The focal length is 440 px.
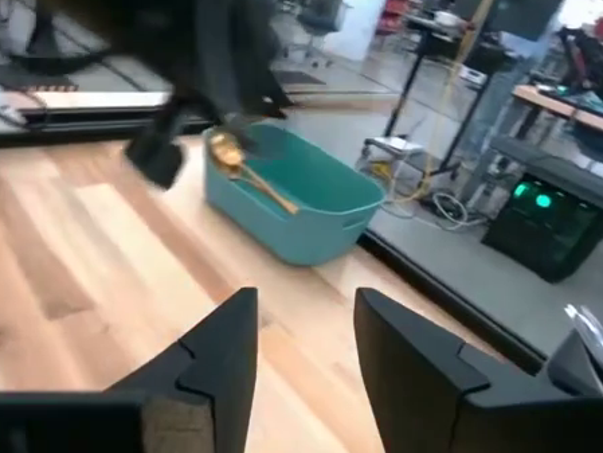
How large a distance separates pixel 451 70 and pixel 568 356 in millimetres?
2964

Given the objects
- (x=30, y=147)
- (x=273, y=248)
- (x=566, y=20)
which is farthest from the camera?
(x=566, y=20)

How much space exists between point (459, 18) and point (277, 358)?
10.003 ft

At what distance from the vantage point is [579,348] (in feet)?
1.25

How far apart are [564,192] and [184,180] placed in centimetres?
249.8

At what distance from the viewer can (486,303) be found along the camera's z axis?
2.19 meters

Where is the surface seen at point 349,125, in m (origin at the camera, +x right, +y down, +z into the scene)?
(0.408, -0.870, 3.825)

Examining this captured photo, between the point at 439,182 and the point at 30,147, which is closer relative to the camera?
the point at 30,147

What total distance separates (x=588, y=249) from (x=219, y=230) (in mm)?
2640

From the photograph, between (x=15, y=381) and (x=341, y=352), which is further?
(x=341, y=352)

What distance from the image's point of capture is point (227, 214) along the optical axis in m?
0.52

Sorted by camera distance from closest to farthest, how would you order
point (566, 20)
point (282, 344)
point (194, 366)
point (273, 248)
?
point (194, 366) < point (282, 344) < point (273, 248) < point (566, 20)

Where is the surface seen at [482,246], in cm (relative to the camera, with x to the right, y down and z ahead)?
(107.9, 12.2, 269.7)

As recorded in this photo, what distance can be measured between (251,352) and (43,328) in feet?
0.96

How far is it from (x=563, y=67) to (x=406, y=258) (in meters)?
2.85

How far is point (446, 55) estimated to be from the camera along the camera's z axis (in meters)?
2.94

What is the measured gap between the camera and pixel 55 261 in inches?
14.73

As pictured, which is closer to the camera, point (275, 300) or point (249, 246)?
point (275, 300)

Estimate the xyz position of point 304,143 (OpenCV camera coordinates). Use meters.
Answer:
(0.002, -0.111, 0.586)

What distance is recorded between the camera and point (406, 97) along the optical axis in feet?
11.33

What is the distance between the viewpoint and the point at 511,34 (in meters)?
2.75

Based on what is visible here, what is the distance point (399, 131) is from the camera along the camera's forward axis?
3571 mm

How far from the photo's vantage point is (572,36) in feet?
8.82
